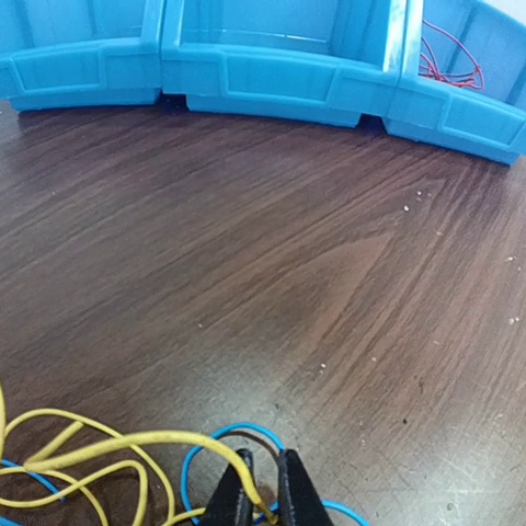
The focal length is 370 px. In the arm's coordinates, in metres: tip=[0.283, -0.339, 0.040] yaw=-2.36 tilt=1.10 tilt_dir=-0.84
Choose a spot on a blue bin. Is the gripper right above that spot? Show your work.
Blue bin: at (286, 59)
Where the gripper would land: (258, 477)
Offset right in the picture ≈ 0.009 m
Offset up in the picture ≈ 0.212 m
Picture right, in the arm's axes = (cos(yaw), sin(yaw)) = (cos(-2.36), sin(-2.36)) = (-0.710, -0.704)
Picture up, in the arm's axes = (-sin(yaw), cos(yaw)) = (0.704, -0.710)
Move = offset right × picture right + offset up × picture up = 0.009 × (-0.710, -0.704) + 0.212 × (0.704, -0.710) = (0.143, -0.157) m
Goal = tip + move = (0.283, -0.339) + (0.143, -0.157) = (0.426, -0.496) m
Length of the move = √(0.143² + (-0.157)²) = 0.212 m
Lined up (within 0.02 m)? 0.212 ≥ 0.02, so no
